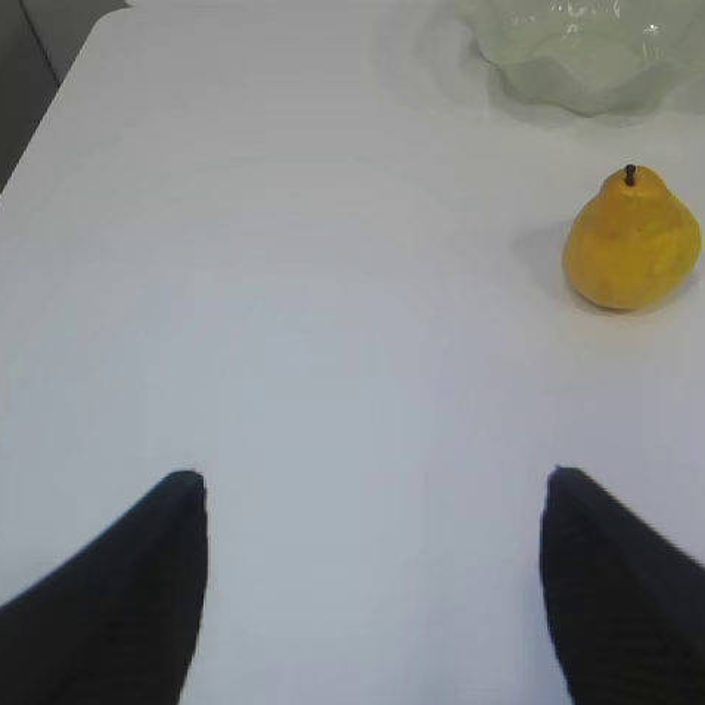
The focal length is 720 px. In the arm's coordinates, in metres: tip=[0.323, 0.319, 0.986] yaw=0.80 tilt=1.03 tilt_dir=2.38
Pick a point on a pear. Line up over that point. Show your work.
Pear: at (633, 244)
Where the gripper would land: below the image
Offset right in the image ≈ 0.137 m
Offset up in the image ≈ 0.226 m
Image right, in the arm's axes = (cos(yaw), sin(yaw)) = (cos(0.80), sin(0.80)) = (0.697, 0.717)
Image up, in the arm's axes = (-sin(yaw), cos(yaw)) = (-0.717, 0.697)
Move = offset right × image right + offset up × image up = 0.137 × (0.697, 0.717) + 0.226 × (-0.717, 0.697) = (-0.067, 0.256) m
New position = tip + move = (0.323, 0.319) + (-0.067, 0.256) = (0.256, 0.575) m
Distance to move = √((-0.067)² + 0.256²) = 0.265 m
Lined up already (within 0.02 m)? 0.265 ≥ 0.02, so no
